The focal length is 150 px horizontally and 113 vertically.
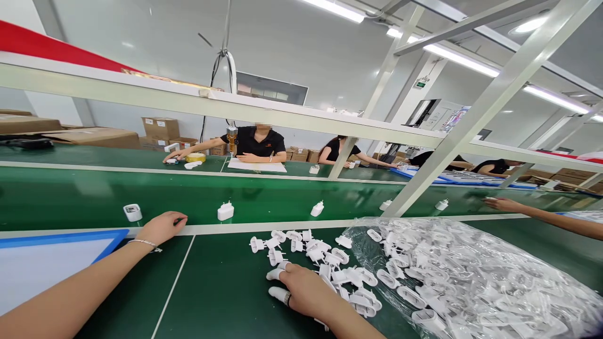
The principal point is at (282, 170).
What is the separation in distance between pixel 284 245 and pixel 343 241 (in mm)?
180

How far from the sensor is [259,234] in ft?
1.422

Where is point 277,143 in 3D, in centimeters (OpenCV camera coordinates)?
(-4.2, -30.8, 127.7)

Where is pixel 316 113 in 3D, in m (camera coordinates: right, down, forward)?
(0.070, -0.156, 0.312)

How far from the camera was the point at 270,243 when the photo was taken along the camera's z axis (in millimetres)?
407

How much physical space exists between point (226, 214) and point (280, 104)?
0.443m

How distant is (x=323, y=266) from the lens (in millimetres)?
356

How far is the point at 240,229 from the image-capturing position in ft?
1.485

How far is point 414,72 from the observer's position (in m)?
3.514

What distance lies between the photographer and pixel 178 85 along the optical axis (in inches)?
10.28

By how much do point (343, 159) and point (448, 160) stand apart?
47.0cm

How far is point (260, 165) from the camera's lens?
1.032m

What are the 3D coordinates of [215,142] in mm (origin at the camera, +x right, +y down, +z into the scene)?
(-530, -297, 1188)

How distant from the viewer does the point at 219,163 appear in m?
1.006

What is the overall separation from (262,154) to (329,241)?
103.1 centimetres

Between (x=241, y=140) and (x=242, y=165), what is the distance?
1.425ft

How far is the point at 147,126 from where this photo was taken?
10.440 feet

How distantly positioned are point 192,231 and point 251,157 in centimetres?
75.9
